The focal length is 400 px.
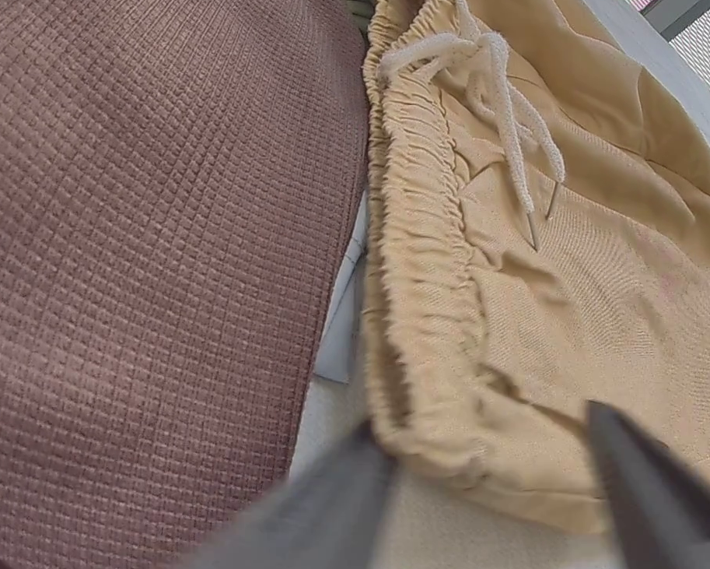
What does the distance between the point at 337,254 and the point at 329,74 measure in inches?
2.51

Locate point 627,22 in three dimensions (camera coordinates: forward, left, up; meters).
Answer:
(0.598, -0.550, 0.549)

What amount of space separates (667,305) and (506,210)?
0.480ft

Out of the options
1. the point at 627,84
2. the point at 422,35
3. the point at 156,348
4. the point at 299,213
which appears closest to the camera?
the point at 156,348

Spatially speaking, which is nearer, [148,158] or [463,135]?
[148,158]

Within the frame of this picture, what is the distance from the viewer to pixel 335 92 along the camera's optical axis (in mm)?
127

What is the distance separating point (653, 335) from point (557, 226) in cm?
8.8

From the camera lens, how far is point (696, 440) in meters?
0.16

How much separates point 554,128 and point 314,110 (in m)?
0.14

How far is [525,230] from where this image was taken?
163mm

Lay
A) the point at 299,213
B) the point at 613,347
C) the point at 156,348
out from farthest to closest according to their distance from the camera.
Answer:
the point at 613,347
the point at 299,213
the point at 156,348

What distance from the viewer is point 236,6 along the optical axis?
0.349 feet

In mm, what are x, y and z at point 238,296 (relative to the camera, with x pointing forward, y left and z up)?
(89, 25, -3)

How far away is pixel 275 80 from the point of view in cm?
11.0

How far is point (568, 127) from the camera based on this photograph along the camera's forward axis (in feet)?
0.60

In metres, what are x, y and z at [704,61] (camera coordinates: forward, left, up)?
(0.984, -1.293, 0.824)

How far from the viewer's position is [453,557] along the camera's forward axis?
10.8 cm

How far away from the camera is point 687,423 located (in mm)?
165

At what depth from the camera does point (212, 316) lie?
3.29 inches

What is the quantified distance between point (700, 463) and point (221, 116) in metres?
0.26

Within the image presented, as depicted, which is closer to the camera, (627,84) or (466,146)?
(466,146)

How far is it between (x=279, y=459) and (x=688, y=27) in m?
1.67

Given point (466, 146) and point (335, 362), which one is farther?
point (466, 146)
